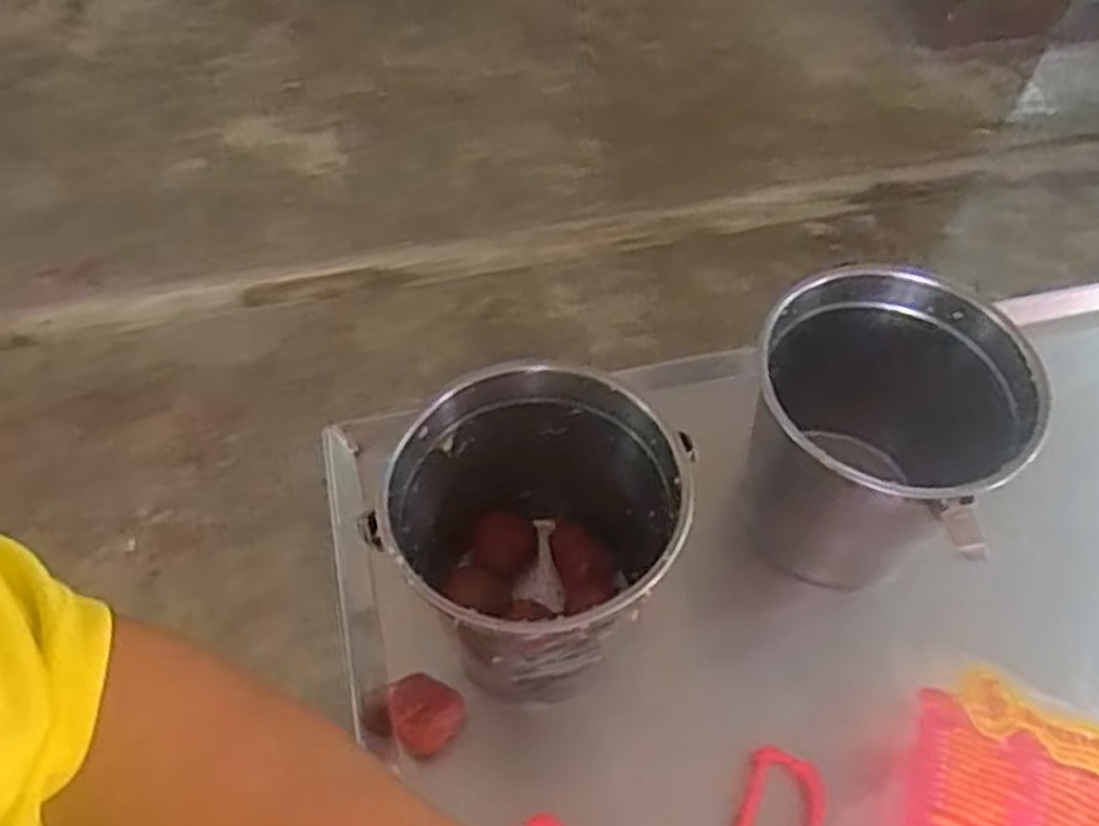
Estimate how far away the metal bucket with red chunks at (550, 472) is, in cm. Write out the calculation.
Endpoints: (686, 434), (477, 684)
Physical size ≈ 16.3 cm
Apparent size = √((686 - 477)² + (684 - 434)²) = 326 px
Focal length ≈ 900 px
Depth = focal length × physical size / apparent size = 900 × 16.3 / 326 = 45.0 cm
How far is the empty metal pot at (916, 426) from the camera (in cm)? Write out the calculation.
Endpoints: (859, 266), (859, 588)
Physical size ≈ 17.2 cm
Apparent size = 588 - 266 = 322 px
Depth = focal length × physical size / apparent size = 900 × 17.2 / 322 = 48.1 cm
